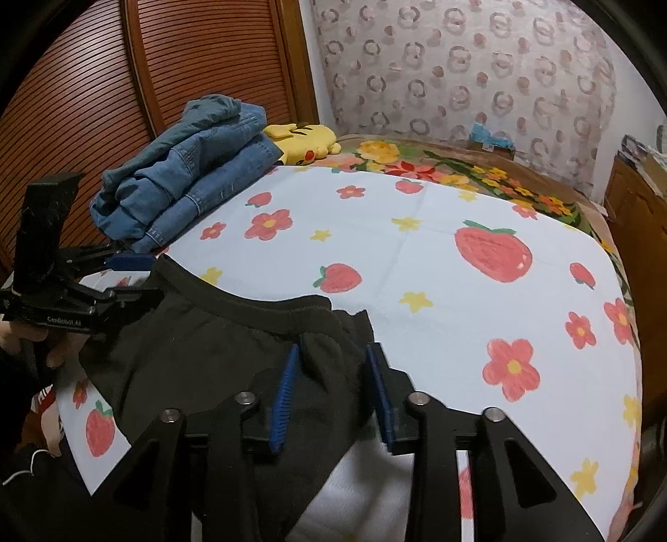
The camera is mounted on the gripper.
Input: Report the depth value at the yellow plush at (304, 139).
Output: Its depth is about 938 mm.
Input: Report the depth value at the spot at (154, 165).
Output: Its depth is about 233 mm.
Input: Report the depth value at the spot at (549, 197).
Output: Its depth is about 734 mm.
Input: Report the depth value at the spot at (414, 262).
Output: Its depth is about 196 mm.
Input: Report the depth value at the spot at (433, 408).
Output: Its depth is about 72 mm.
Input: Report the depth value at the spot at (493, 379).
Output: Its depth is about 120 mm.
